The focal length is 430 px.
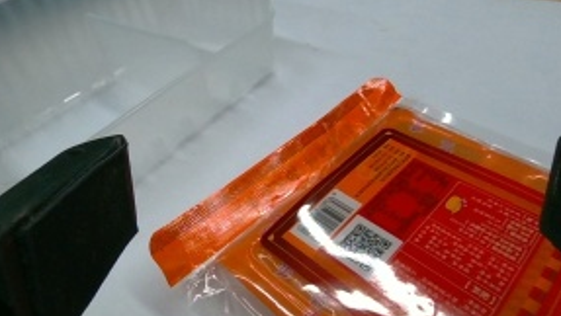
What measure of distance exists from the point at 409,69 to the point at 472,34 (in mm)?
81

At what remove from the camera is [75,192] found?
71mm

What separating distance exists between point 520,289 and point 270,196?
0.388 feet

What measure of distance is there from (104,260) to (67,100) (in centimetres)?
31.5

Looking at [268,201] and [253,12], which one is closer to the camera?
[268,201]

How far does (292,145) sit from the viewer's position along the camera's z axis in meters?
0.240

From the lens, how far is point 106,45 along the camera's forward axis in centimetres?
35.7

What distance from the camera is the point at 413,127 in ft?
0.796

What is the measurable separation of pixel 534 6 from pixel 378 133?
0.264 m

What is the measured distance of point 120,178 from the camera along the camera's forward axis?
8.4 centimetres

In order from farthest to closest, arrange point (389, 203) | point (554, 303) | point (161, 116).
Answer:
point (161, 116)
point (389, 203)
point (554, 303)

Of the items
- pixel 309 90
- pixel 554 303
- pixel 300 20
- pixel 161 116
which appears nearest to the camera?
pixel 554 303

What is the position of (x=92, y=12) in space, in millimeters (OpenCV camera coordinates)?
(-150, -117, 341)

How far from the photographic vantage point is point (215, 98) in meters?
0.300

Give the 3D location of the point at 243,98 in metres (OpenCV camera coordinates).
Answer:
(-0.028, -0.046, 0.326)

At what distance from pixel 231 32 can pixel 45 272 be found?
0.329m

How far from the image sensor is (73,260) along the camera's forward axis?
0.231 feet

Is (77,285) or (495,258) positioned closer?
(77,285)

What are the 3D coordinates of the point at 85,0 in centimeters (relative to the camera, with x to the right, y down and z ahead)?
(-15.3, -12.4, 33.3)

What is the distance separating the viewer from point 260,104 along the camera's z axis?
318 mm

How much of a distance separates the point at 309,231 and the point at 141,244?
0.096 meters

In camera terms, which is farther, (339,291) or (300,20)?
(300,20)

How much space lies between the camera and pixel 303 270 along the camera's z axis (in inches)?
7.26
